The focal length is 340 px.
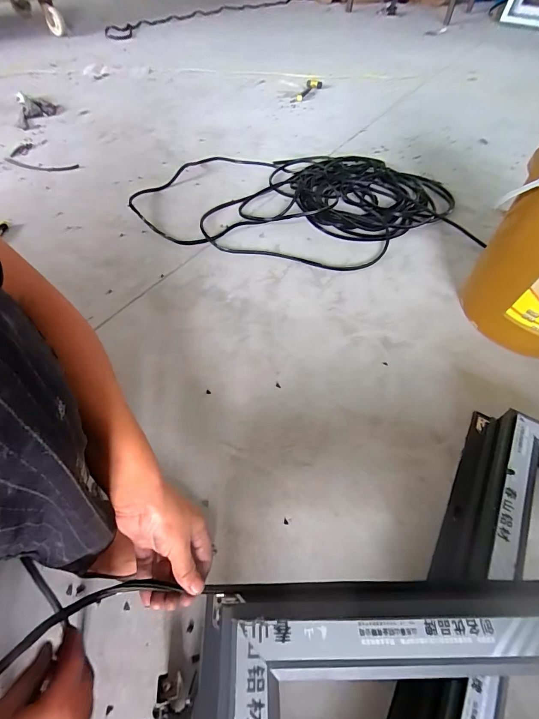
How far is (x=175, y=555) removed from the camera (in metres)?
0.34

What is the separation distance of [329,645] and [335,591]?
0.08 meters

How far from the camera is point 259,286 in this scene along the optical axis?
0.80 meters

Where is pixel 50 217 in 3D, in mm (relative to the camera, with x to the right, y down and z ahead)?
(-618, -402, 952)

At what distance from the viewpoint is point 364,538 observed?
49.5 cm

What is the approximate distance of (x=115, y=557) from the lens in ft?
1.33

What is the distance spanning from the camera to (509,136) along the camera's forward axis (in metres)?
1.33

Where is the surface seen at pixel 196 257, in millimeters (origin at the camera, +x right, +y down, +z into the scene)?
(-184, -257, 850)

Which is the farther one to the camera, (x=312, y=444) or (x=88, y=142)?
(x=88, y=142)

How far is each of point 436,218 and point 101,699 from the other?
117.4 centimetres

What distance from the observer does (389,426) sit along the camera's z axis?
0.60m

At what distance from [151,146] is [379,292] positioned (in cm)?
104.7

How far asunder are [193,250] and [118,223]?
9.54 inches

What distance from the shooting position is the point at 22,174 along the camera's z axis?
107.2cm

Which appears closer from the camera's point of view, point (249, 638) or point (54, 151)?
point (249, 638)

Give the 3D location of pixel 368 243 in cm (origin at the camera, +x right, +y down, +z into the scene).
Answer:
(26.6, -31.2, 91.5)

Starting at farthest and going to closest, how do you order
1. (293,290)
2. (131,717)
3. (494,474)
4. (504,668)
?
(293,290), (494,474), (131,717), (504,668)

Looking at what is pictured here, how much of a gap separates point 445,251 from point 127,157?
3.616 ft

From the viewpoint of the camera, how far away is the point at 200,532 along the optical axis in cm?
37.7

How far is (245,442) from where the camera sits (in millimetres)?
571

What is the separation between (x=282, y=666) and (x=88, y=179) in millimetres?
1271

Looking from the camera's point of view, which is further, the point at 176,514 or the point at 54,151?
the point at 54,151

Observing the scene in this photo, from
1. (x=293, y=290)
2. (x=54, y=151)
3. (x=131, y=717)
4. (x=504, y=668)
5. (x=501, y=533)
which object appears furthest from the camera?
(x=54, y=151)
